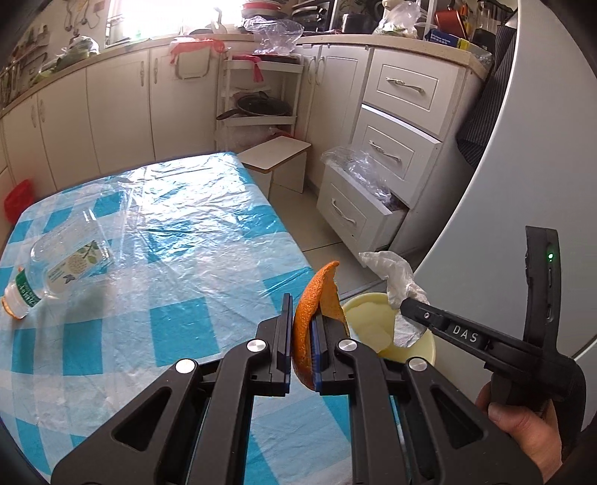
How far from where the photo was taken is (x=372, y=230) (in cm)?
63.6

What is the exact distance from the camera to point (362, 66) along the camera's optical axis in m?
0.58

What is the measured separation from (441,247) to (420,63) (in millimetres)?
481

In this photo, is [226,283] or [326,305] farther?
[226,283]

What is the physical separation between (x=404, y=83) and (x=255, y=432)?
743mm

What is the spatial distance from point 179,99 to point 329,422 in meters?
1.29

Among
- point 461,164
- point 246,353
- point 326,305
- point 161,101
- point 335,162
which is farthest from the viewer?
point 161,101

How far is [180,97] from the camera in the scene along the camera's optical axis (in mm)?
882

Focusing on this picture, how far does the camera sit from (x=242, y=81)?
3.010 ft

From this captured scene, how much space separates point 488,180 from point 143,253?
0.49 m

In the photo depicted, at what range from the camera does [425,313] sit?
163 millimetres

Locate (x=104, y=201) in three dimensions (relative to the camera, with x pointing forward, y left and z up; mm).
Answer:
(256, 295, 62)

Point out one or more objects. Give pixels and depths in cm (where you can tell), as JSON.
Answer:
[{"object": "table", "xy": [168, 231], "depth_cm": 23.6}, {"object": "crinkly clear plastic sheet", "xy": [194, 209]}, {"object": "empty clear plastic bottle", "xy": [56, 272]}, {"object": "blue-and-white checked cloth", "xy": [187, 321], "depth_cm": 16.7}]

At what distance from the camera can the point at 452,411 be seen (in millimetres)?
42

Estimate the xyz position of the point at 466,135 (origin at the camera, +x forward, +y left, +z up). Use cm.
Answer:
(40.3, -41.4, 26.0)

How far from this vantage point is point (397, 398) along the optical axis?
59mm

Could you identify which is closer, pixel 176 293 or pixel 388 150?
pixel 176 293

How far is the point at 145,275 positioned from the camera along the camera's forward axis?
19.0 centimetres
